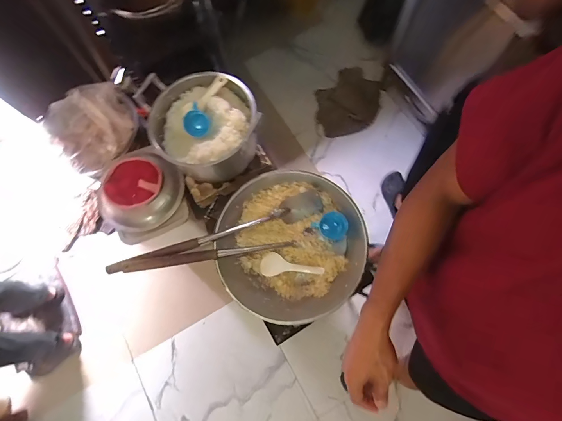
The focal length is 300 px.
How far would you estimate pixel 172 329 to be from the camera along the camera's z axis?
145.1cm

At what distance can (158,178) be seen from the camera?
103.5 cm

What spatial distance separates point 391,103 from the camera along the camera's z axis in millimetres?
1831

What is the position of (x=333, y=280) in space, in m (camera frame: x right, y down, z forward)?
(0.150, 0.199, 0.854)

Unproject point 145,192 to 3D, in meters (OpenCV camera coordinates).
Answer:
(-0.460, -0.060, 1.021)

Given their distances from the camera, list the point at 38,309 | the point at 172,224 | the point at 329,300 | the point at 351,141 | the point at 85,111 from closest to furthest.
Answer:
the point at 329,300 → the point at 172,224 → the point at 85,111 → the point at 38,309 → the point at 351,141

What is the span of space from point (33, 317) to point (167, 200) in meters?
1.023

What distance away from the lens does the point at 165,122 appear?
3.156 feet

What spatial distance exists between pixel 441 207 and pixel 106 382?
5.220 ft

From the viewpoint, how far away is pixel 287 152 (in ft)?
5.449

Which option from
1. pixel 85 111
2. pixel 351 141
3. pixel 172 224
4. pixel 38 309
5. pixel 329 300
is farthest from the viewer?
pixel 351 141

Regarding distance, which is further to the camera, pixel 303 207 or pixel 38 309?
pixel 38 309

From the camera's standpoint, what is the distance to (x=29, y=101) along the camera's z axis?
4.520 feet

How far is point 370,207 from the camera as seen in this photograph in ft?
5.263

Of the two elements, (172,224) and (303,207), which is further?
(172,224)

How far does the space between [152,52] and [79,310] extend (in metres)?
1.247

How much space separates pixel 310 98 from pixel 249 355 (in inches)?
71.31

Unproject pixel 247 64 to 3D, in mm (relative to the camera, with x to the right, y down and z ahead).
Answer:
(-224, -991, 2044)

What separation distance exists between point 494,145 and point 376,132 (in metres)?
1.597

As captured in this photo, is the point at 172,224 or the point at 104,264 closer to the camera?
the point at 172,224

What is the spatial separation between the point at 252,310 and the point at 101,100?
1106mm

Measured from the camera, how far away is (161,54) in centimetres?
124.6

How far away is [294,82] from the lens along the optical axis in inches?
86.55
